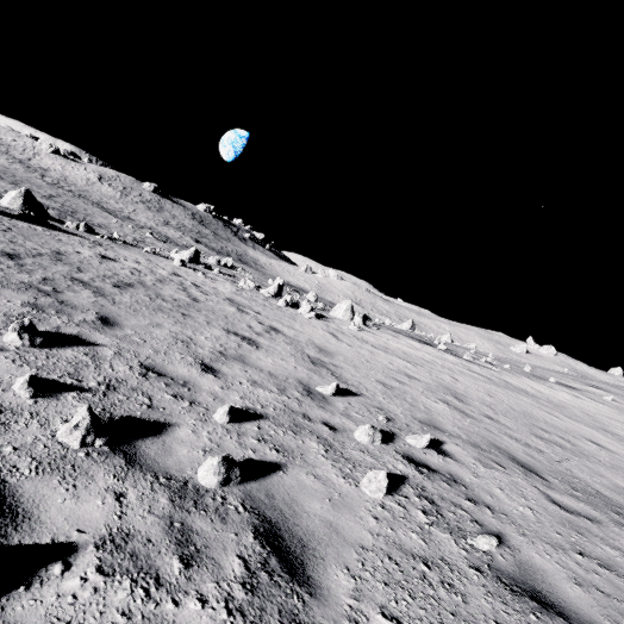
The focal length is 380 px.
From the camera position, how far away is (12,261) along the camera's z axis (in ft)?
31.1

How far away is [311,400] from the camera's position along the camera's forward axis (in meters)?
6.63

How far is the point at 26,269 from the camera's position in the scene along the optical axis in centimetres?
913

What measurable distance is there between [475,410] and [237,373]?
674 cm

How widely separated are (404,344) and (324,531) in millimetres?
15223

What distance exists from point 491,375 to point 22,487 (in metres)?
17.2

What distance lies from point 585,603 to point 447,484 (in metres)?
1.83

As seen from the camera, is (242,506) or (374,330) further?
(374,330)

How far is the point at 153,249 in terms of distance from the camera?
2555 cm

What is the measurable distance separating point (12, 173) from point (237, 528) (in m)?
58.8

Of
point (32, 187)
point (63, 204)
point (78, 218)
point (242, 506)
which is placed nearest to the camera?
point (242, 506)

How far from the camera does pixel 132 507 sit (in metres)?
2.88

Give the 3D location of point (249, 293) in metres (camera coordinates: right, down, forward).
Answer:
(-3.26, -0.90, 20.12)

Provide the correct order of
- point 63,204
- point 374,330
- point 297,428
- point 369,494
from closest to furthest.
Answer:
1. point 369,494
2. point 297,428
3. point 374,330
4. point 63,204

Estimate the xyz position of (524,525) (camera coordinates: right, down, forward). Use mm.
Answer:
(2711, 2735, 4707)

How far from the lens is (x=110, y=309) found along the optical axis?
822 cm

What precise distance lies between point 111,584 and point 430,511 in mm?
3357

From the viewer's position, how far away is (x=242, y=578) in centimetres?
257

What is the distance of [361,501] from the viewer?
158 inches

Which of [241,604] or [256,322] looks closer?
[241,604]

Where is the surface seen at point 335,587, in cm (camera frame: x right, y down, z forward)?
(18, 206, 276)

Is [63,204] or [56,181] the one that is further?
[56,181]

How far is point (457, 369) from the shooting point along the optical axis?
1545 cm
